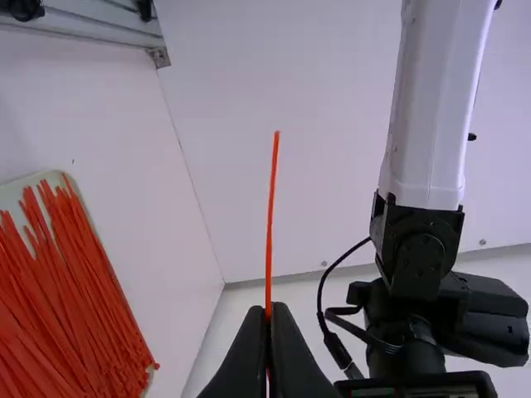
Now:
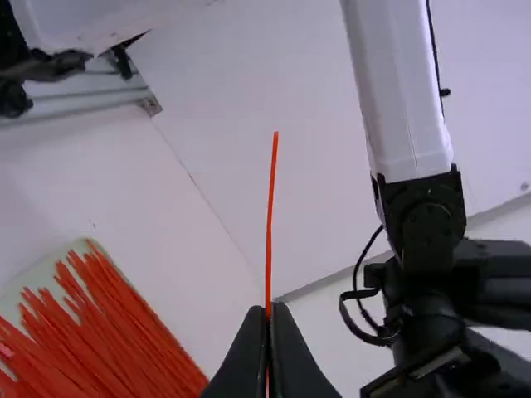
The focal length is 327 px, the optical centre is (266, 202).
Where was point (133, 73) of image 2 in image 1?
[152, 17]
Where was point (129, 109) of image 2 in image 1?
[137, 54]
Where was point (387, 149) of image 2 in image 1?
[405, 174]
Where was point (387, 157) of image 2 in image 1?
[403, 181]
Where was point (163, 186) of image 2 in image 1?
[150, 141]
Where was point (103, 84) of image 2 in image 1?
[119, 19]
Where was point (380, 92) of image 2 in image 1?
[416, 118]
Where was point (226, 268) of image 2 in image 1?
[189, 241]
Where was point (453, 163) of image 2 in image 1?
[460, 204]
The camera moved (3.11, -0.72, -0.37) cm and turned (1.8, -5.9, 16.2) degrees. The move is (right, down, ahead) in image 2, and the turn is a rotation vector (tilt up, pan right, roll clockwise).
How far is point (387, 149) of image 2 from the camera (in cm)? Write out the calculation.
Same point in image 1: (405, 174)
Lens distortion: small
With the camera's turn undone = (405, 174) rotated by (-1.8, 5.9, -16.2) degrees = (433, 139)
Disparity in x = 433 − 387 = 46 px
Pixels from centre = 433 − 266 = 167 px
Depth = (focal length × move right − pixels from centre × move ahead) / disparity = (327 × 3.11 − 167 × (-0.37)) / 46 = (1016.97 − (-61.79)) / 46 = 1078.76 / 46 = 23.5 cm
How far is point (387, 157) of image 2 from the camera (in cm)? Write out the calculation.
Same point in image 1: (403, 181)
Lens distortion: small
With the camera's turn undone = (403, 181) rotated by (-1.8, 5.9, -16.2) degrees = (433, 146)
Disparity in x = 433 − 387 = 46 px
Pixels from centre = 433 − 266 = 167 px
Depth = (focal length × move right − pixels from centre × move ahead) / disparity = (327 × 3.11 − 167 × (-0.37)) / 46 = (1016.97 − (-61.79)) / 46 = 1078.76 / 46 = 23.5 cm
